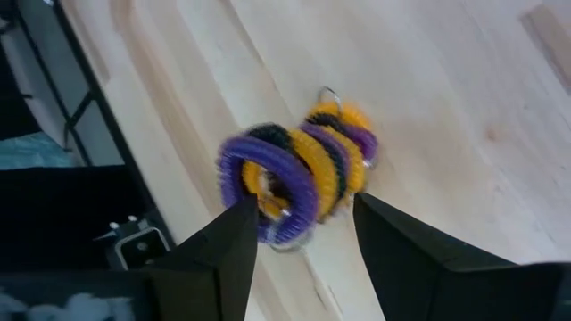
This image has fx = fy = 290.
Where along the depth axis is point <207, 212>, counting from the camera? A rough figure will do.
27 centimetres from the camera.
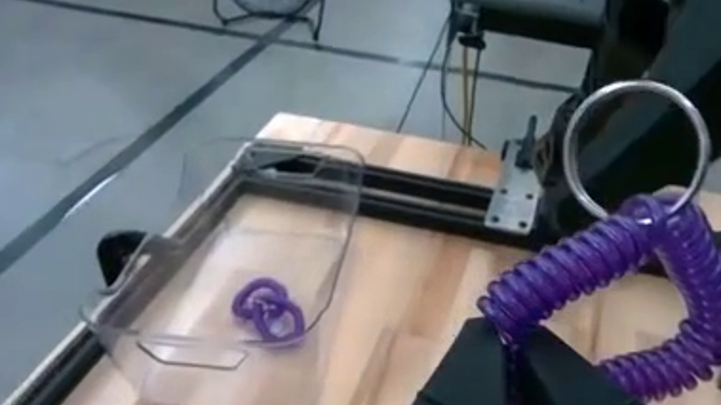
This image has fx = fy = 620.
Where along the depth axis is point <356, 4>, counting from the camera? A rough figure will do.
356 centimetres from the camera.
